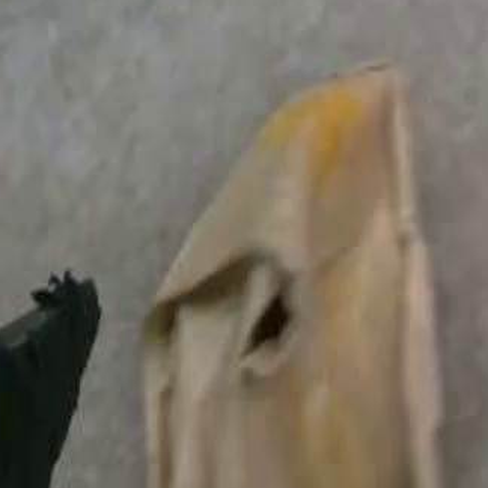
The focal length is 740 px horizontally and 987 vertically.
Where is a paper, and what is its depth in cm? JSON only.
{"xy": [324, 396], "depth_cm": 15.9}
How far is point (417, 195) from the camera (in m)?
0.212
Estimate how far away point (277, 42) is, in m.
0.219
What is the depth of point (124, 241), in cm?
20.8
